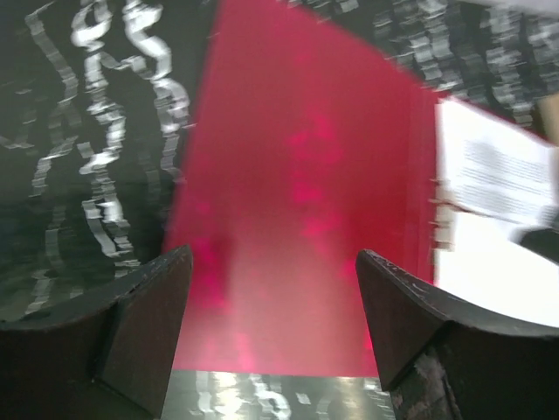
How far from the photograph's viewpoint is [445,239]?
1.207 feet

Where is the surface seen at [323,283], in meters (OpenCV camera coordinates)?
(0.038, 0.063, 0.303)

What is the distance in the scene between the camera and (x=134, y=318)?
0.296 ft

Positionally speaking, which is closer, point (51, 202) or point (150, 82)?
point (51, 202)

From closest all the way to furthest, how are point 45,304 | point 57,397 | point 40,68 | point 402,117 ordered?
1. point 57,397
2. point 45,304
3. point 40,68
4. point 402,117

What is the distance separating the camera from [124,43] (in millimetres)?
274

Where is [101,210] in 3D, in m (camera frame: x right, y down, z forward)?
(-0.130, -0.002, 0.246)

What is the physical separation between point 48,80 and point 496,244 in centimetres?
47.1

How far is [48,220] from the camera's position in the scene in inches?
9.14

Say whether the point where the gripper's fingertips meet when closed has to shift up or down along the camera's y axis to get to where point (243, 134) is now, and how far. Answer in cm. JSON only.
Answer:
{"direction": "up", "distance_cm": 8.8}

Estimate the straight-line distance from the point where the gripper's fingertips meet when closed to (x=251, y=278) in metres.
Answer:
0.14

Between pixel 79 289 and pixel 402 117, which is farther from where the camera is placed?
pixel 402 117

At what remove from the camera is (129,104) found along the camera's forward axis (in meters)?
0.27

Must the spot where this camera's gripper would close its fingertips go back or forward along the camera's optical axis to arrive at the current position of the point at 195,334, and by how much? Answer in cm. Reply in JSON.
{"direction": "forward", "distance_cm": 10.6}

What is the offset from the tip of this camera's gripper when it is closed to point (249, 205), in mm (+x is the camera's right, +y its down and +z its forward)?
(-25, -26, 140)

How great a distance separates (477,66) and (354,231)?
0.31m

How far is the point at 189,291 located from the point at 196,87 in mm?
169

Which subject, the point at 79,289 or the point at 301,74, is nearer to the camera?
the point at 79,289

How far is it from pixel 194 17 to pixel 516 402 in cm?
34.0

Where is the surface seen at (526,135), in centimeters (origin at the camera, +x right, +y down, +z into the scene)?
(33.8, -10.7, 46.4)

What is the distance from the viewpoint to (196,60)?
29.4 cm

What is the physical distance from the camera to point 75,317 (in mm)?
72

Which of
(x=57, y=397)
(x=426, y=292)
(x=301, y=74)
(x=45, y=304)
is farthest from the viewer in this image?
(x=301, y=74)

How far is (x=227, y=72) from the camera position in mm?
303

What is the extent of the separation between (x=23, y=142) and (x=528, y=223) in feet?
1.76

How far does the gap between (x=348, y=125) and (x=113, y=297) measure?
0.987 ft

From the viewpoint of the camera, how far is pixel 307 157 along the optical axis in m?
0.32
